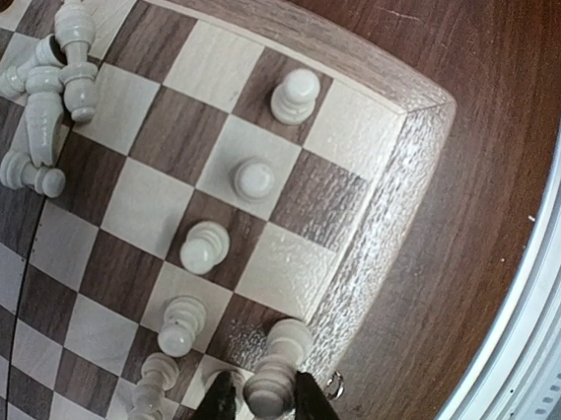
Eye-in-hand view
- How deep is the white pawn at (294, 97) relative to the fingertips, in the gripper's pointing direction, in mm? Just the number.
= 38
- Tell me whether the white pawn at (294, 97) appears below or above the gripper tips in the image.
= above
